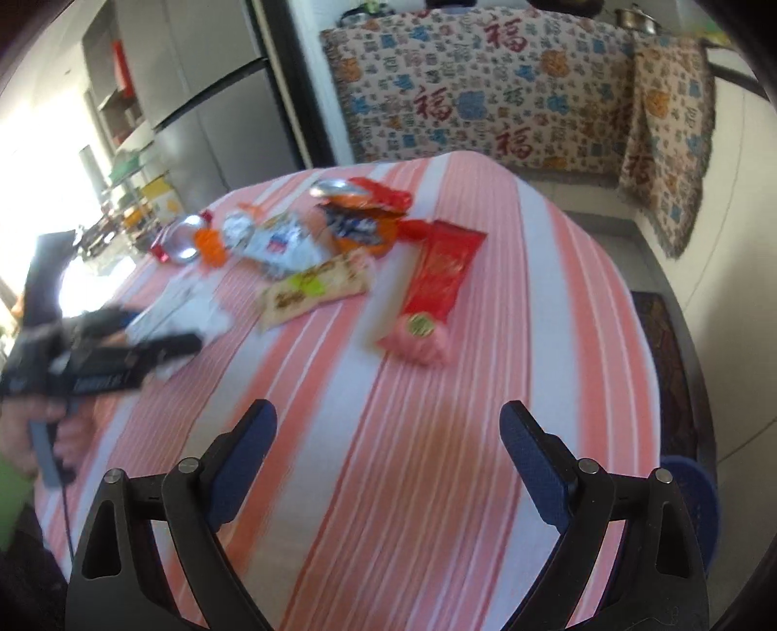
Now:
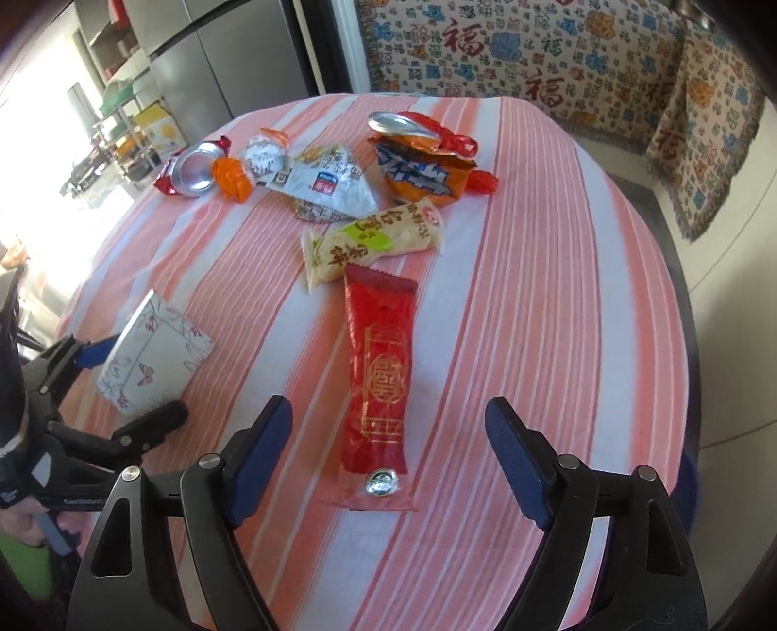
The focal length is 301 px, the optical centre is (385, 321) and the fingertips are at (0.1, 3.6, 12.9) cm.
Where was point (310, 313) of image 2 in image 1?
[259, 353]
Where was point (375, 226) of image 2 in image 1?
[313, 274]
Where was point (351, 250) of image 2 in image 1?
[292, 295]
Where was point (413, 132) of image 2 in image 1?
[346, 191]
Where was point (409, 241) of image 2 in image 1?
[341, 284]
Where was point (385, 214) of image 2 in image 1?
[323, 264]
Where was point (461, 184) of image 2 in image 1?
[391, 232]
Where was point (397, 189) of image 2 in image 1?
[341, 245]
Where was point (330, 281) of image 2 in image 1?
[278, 325]
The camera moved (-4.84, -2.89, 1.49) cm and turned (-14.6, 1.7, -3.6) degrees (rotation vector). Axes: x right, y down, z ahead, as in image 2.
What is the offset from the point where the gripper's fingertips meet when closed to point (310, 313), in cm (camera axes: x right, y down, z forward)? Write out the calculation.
Same point in image 1: (259, 353)
Lens distortion: too large to triangulate
Estimated depth ~ 18.0 cm
Right of the camera = (x - centre x) * depth / focal length = (310 - 385) * 18.0 / 301 = -4.5 cm
Down from the camera = (y - centre y) * depth / focal length = (313 - 321) * 18.0 / 301 = -0.5 cm
Offset = (right, down, depth) - fingertips = (-4.5, -0.5, 18.0) - (0.1, 3.6, 12.9) = (-4.6, -4.1, 5.1) cm
If I closed now, would that point be between the fingertips? no
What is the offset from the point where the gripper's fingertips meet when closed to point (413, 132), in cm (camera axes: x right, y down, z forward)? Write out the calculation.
Same point in image 1: (346, 191)
Lens distortion: too large to triangulate
Estimated depth ~ 17.0 cm
Right of the camera ~ 1.9 cm
Down from the camera ~ -12.5 cm
Offset = (right, down, depth) - fingertips = (1.9, -12.5, 17.0) - (0.1, 3.6, 12.9) = (1.8, -16.1, 4.1) cm
If I closed now, would that point be between the fingertips? no
